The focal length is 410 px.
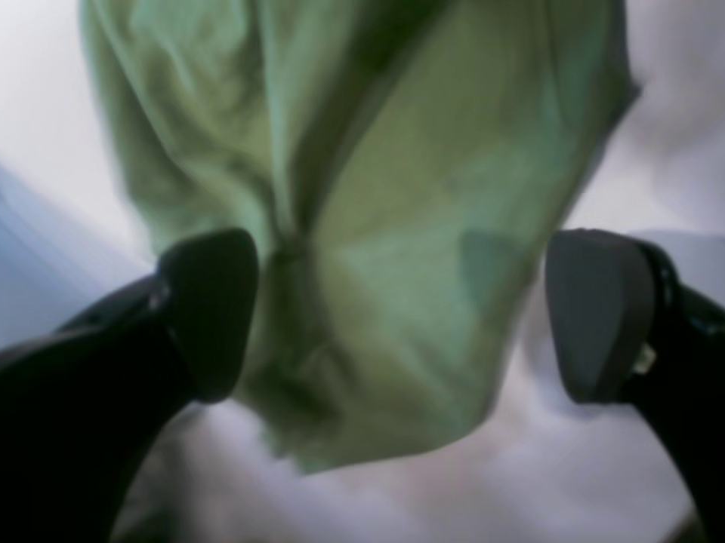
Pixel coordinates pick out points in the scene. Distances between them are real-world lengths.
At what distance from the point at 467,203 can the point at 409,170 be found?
3.0cm

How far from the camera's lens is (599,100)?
0.421 ft

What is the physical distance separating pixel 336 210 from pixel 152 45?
0.479 feet

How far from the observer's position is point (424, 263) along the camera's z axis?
0.192 meters

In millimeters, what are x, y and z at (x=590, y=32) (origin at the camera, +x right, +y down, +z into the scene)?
(72, -76, 122)

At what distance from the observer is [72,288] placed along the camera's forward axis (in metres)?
0.639

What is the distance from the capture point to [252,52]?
0.210m

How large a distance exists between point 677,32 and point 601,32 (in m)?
0.021

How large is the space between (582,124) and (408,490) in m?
0.257

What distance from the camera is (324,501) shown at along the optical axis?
0.397 metres

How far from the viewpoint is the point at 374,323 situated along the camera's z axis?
228 millimetres

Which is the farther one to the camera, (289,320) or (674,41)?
(289,320)

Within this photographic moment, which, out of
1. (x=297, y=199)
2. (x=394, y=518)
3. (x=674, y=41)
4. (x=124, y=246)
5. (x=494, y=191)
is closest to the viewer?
(x=674, y=41)

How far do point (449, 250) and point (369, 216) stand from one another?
0.045 meters

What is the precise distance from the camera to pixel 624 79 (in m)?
0.123

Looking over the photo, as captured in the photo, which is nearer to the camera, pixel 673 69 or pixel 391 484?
pixel 673 69

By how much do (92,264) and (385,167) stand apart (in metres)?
0.510

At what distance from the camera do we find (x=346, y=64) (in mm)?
167

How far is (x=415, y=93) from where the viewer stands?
6.37 inches

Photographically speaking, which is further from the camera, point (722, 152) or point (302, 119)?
point (302, 119)

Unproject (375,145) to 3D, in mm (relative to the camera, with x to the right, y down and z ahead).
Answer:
(7, -56, 185)

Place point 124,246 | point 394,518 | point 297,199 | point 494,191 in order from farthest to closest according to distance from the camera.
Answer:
point 124,246, point 394,518, point 297,199, point 494,191

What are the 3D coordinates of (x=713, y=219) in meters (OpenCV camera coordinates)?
(0.112, -0.017, 0.118)
